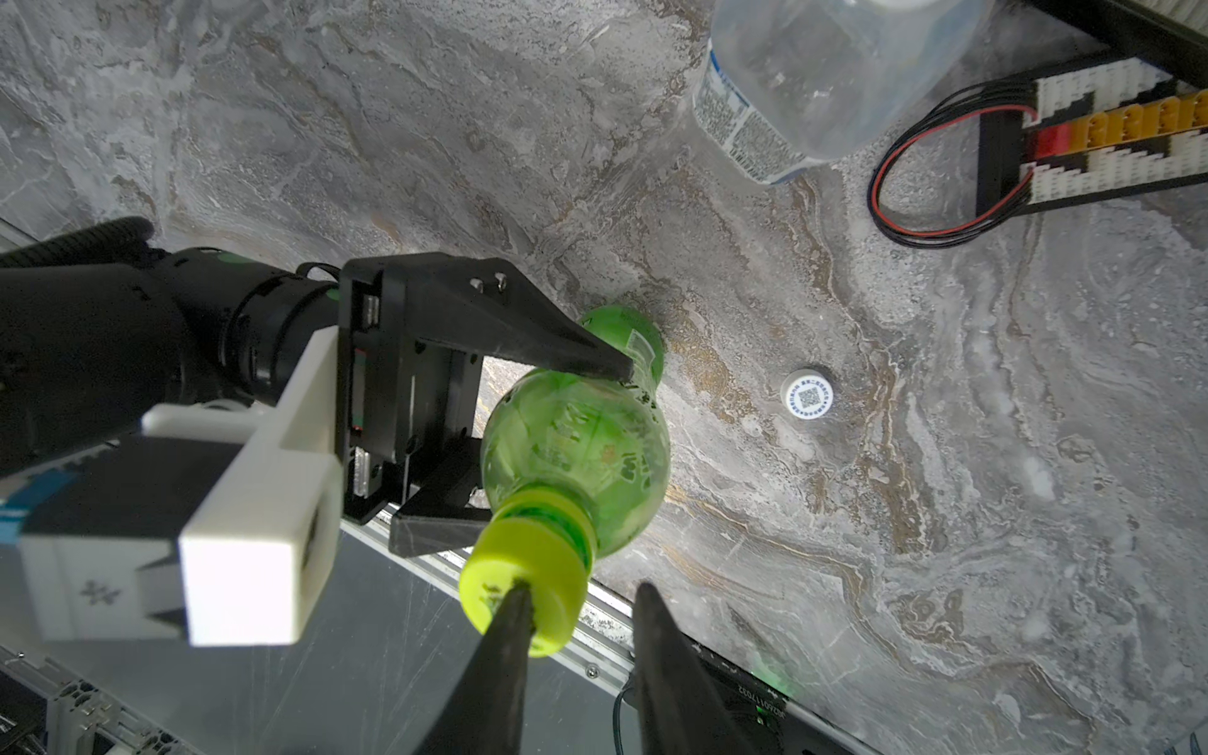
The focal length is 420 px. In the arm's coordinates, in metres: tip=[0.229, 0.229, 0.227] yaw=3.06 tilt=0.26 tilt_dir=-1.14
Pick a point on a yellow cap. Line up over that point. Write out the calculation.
Yellow cap: at (522, 552)
Spot straight below the gripper: (589, 601)
Error right in the picture ≈ -0.015 m
Error up in the picture ≈ 0.012 m
Picture right, in the arm's axes = (cos(yaw), sin(yaw)) = (cos(3.06), sin(3.06)) = (-0.997, 0.082)
Picture up, in the arm's axes = (-sin(yaw), cos(yaw)) = (-0.082, -0.997)
Move = error right × picture right + error up × picture up = -0.015 × (-0.997, 0.082) + 0.012 × (-0.082, -0.997) = (0.014, -0.013) m
New position = tip + move = (0.229, 0.229) + (0.014, -0.013) = (0.243, 0.216) m
Length of the move = √(0.014² + (-0.013)²) = 0.019 m
Lined up already (within 0.02 m)? 0.019 < 0.02, so yes
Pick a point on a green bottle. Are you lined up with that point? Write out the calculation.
Green bottle: at (576, 444)
Spot straight below the gripper: (589, 601)
Error right in the picture ≈ -0.009 m
Error up in the picture ≈ 0.019 m
Picture right, in the arm's axes = (cos(yaw), sin(yaw)) = (cos(3.06), sin(3.06)) = (-0.997, 0.082)
Picture up, in the arm's axes = (-sin(yaw), cos(yaw)) = (-0.082, -0.997)
Move = error right × picture right + error up × picture up = -0.009 × (-0.997, 0.082) + 0.019 × (-0.082, -0.997) = (0.007, -0.020) m
New position = tip + move = (0.229, 0.229) + (0.007, -0.020) = (0.236, 0.209) m
Length of the move = √(0.007² + (-0.020)²) = 0.021 m
Lined up (within 0.02 m)? 0.021 ≥ 0.02, so no
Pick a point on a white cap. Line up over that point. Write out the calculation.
White cap: at (807, 394)
Spot straight below the gripper: (589, 601)
Error right in the picture ≈ 0.120 m
Error up in the picture ≈ -0.008 m, ignoring height (the point only appears above the landing spot because of the viewpoint)
Picture right, in the arm's axes = (cos(yaw), sin(yaw)) = (cos(3.06), sin(3.06)) = (-0.997, 0.082)
Picture up, in the arm's axes = (-sin(yaw), cos(yaw)) = (-0.082, -0.997)
Move = error right × picture right + error up × picture up = 0.120 × (-0.997, 0.082) + (-0.008) × (-0.082, -0.997) = (-0.119, 0.018) m
New position = tip + move = (0.229, 0.229) + (-0.119, 0.018) = (0.110, 0.247) m
Length of the move = √((-0.119)² + 0.018²) = 0.120 m
Lined up already (within 0.02 m)? 0.120 ≥ 0.02, so no
